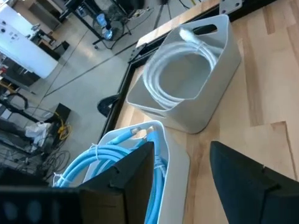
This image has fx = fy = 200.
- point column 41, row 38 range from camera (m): 5.3
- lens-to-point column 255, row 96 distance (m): 0.3
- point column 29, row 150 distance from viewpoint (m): 3.0
